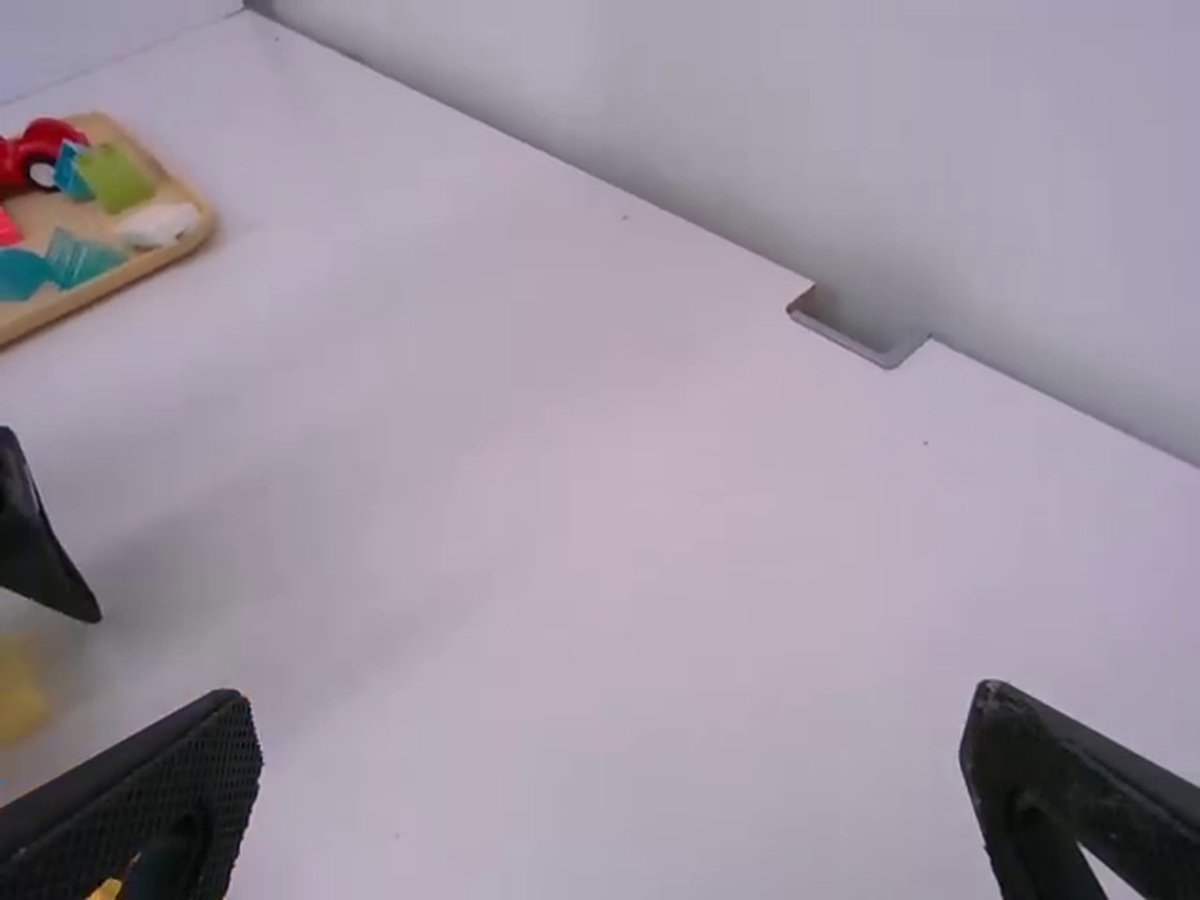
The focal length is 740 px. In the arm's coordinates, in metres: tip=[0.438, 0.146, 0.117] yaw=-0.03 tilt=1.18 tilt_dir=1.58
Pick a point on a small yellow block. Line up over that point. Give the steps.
Small yellow block: pixel (21, 692)
Going straight down, the gripper lands: below the image
Error right in the image ~ -0.245 m
Error up in the image ~ 0.084 m
Image right, in the arm's axes = (cos(yaw), sin(yaw)) = (cos(-0.03), sin(-0.03)) = (1.000, -0.030)
Image up, in the arm's axes = (-sin(yaw), cos(yaw)) = (0.030, 1.000)
Move = error right * image right + error up * image up = -0.245 * (1.000, -0.030) + 0.084 * (0.030, 1.000) = (-0.242, 0.091) m
Target = tip + move = (0.438, 0.146) + (-0.242, 0.091) = (0.196, 0.237) m
Length of the move = sqrt((-0.242)**2 + 0.091**2) = 0.259 m
Already lined up (within 0.02 m)? 0.259 >= 0.02, so no
